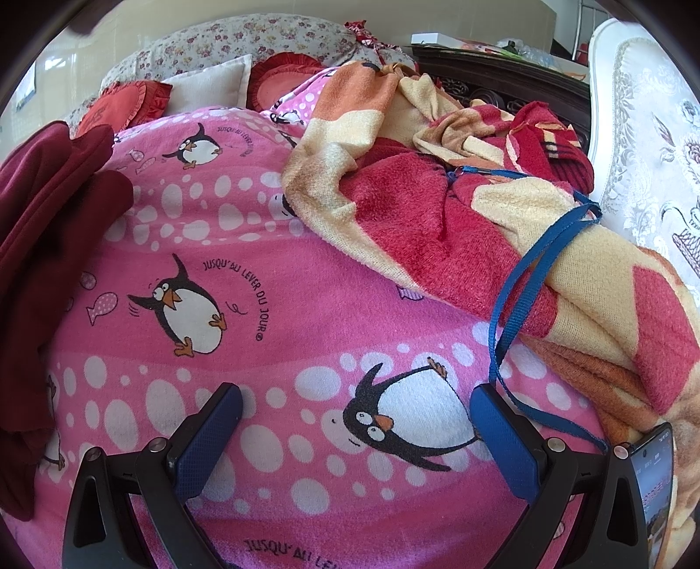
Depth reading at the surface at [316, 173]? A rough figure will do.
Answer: Approx. 15 centimetres.
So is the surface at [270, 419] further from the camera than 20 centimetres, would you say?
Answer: Nope.
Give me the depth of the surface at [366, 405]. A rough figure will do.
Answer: Approx. 11 centimetres.
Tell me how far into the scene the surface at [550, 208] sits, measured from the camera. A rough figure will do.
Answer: Approx. 11 centimetres.
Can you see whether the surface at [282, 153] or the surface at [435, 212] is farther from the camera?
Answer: The surface at [282, 153].
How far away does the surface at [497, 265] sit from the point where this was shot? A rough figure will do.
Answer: Approx. 11 centimetres.
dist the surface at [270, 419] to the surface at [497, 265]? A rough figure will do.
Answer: Approx. 12 centimetres.
